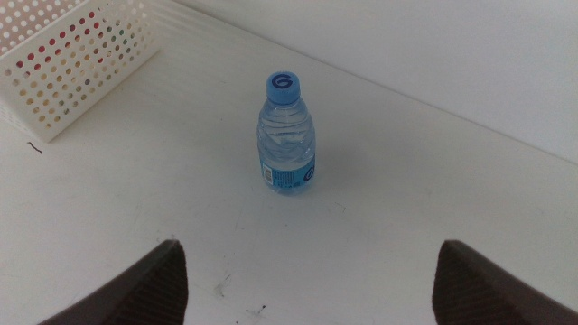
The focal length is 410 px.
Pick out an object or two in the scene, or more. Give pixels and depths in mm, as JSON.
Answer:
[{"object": "white perforated dustbin", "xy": [62, 62], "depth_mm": 507}]

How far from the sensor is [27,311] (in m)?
0.414

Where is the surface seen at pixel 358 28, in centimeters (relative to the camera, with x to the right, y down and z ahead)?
(9.5, -18.3, 56.2)

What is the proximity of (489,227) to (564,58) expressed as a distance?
0.200 metres

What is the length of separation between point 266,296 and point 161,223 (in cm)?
15.0

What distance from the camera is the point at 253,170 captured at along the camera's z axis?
1.683 ft

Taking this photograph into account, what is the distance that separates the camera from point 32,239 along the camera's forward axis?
0.461 meters

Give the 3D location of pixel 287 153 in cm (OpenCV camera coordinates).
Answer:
(-0.2, -0.9, 42.6)

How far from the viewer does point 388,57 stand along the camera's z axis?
0.567m

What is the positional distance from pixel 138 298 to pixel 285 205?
399mm

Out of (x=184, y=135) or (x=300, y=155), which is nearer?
(x=300, y=155)

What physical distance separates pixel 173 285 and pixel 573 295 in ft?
1.516

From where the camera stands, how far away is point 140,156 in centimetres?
52.8

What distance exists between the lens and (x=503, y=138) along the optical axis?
1.765ft

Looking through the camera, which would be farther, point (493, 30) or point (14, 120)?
point (14, 120)

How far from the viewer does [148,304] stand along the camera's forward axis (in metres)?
0.091

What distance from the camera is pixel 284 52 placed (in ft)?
2.102

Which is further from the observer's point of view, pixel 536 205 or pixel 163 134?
pixel 163 134
